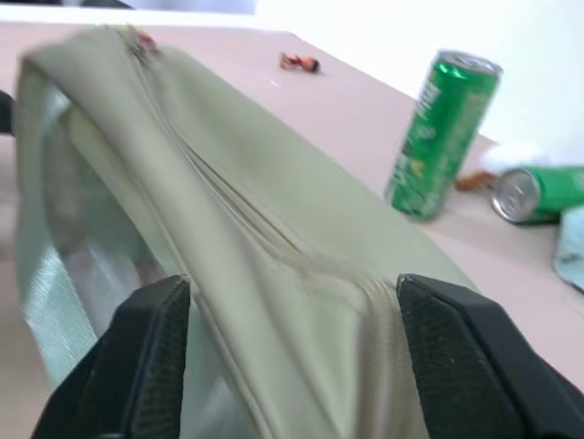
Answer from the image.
**Question:** Looking at this photo, what's the depth of the spot at (252, 366)?
**Answer:** 0.091 m

**Question:** How big is the depth gap between the spot at (345, 301) and the spot at (462, 340)?
**Answer:** 0.032 m

**Question:** Which has the larger distance to the camera, the spot at (446, 335) or the spot at (290, 293)?
**Answer:** the spot at (290, 293)

